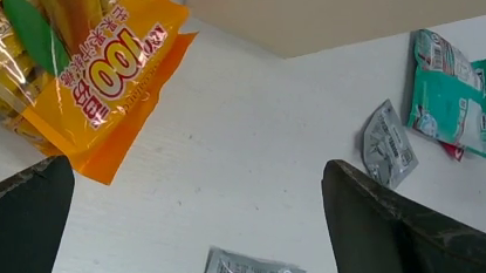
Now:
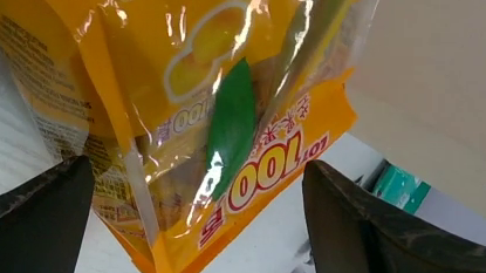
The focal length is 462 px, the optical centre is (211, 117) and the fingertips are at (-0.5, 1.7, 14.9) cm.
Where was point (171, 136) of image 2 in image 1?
out of view
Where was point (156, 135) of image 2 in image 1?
out of view
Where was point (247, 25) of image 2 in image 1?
out of view
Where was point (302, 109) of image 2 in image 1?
[121, 16]
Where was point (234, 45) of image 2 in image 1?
out of view
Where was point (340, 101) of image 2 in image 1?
[164, 4]
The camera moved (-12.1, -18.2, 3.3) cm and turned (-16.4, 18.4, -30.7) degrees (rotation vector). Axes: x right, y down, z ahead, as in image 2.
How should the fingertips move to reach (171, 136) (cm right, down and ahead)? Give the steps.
Match in image 1: out of view, so can't triangulate
Depth ≈ 13.9 cm
Right of the camera = (x − centre x) × depth ÷ focal length = (171 − 211) × 13.9 ÷ 462 = -1.2 cm
Down from the camera = (y − centre y) × depth ÷ focal length = (136 − 117) × 13.9 ÷ 462 = 0.6 cm
Offset = (right, down, depth) − fingertips = (-1.2, 0.6, 13.9) − (-0.5, 1.7, 14.9) = (-0.7, -1.1, -1.0) cm
Would the fingertips close on that exact spot? maybe
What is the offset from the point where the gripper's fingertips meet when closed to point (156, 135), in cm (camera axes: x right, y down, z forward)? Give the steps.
Match in image 1: out of view, so can't triangulate
Depth ≈ 13.4 cm
Right of the camera = (x − centre x) × depth ÷ focal length = (156 − 211) × 13.4 ÷ 462 = -1.6 cm
Down from the camera = (y − centre y) × depth ÷ focal length = (135 − 117) × 13.4 ÷ 462 = 0.5 cm
Offset = (right, down, depth) − fingertips = (-1.6, 0.5, 13.4) − (-0.5, 1.7, 14.9) = (-1.1, -1.2, -1.5) cm
Would the fingertips close on that exact spot? no
